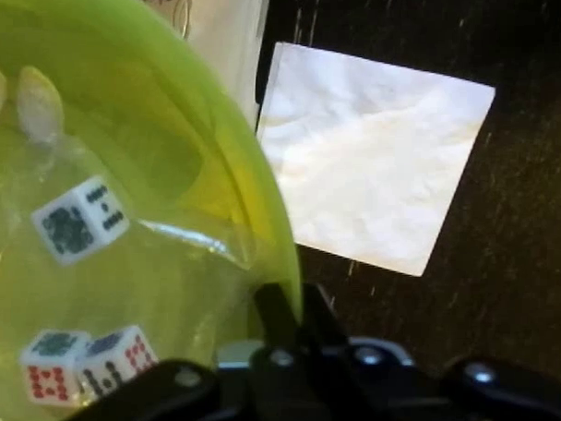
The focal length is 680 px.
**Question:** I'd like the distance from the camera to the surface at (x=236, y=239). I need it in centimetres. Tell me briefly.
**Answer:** It's about 18.4cm away.

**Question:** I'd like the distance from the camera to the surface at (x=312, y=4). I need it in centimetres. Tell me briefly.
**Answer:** It's about 53.9cm away.

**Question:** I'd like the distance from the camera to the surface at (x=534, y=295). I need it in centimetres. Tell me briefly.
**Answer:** It's about 59.1cm away.

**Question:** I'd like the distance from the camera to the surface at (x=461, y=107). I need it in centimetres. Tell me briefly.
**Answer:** It's about 54.7cm away.

